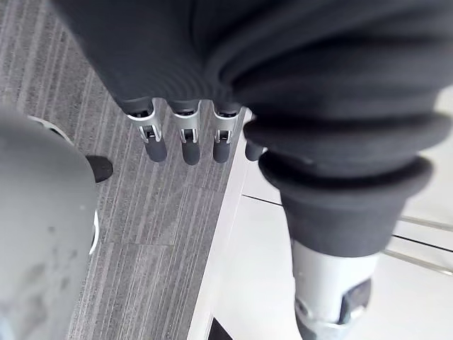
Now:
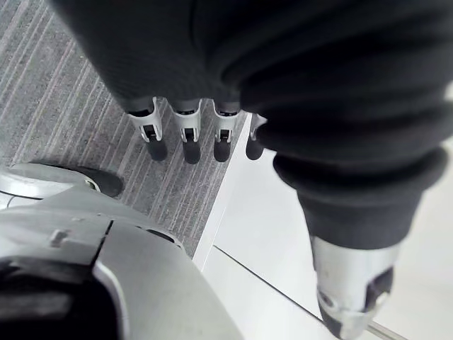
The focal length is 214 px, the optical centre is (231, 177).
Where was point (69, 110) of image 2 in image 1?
hidden
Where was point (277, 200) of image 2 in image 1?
hidden
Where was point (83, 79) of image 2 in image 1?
hidden
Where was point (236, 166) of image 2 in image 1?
hidden
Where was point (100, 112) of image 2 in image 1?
hidden
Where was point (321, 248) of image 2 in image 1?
on the gripper
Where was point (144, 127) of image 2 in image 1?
on the gripper
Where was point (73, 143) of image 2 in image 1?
hidden
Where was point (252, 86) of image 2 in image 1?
on the gripper
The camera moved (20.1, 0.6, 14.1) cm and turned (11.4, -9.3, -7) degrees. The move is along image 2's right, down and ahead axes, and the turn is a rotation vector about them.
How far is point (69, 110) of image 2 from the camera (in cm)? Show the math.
Same point in image 1: hidden, so can't triangulate
Depth ≈ 46.5 cm
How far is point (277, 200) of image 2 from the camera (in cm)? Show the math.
Same point in image 1: hidden, so can't triangulate
Depth ≈ 39.7 cm
